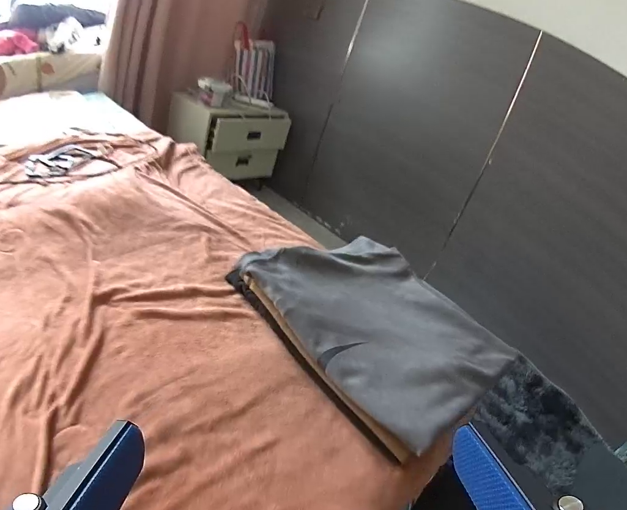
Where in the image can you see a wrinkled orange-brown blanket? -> (18,317)
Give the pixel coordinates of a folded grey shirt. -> (378,329)
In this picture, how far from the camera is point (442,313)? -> About 20.3 inches.
